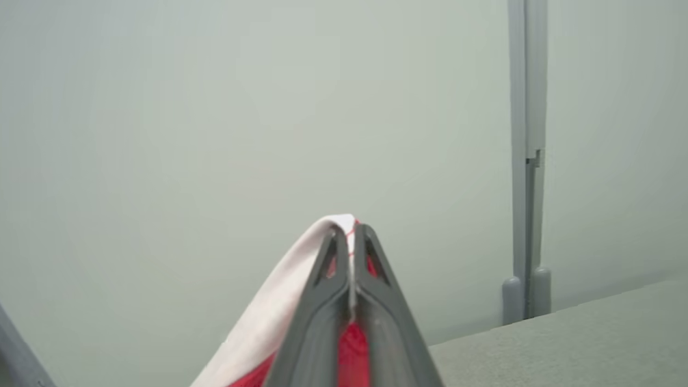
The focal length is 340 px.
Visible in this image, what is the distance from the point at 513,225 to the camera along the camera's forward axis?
24.07 inches

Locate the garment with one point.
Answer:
(243, 373)

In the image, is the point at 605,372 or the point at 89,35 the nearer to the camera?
the point at 605,372

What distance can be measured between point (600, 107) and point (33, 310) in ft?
3.293

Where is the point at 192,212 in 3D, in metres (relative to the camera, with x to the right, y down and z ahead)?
(-0.234, 0.030, 0.532)

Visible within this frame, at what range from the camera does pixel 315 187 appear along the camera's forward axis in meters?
0.543

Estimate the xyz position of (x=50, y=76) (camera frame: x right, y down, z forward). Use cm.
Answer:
(-39.2, -15.6, 44.7)

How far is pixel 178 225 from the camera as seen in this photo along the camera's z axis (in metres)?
0.535

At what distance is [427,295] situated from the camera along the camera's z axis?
63.5 cm

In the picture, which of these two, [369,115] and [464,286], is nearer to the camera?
[369,115]

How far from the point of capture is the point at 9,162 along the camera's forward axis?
0.474 meters

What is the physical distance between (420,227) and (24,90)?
613 millimetres

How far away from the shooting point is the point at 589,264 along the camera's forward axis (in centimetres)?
66.4

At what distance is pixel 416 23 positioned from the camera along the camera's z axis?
48.0 centimetres

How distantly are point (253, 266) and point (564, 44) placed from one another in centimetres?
61.8

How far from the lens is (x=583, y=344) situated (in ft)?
1.173

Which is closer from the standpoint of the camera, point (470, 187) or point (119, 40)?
point (119, 40)

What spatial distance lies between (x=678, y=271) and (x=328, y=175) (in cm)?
79.1
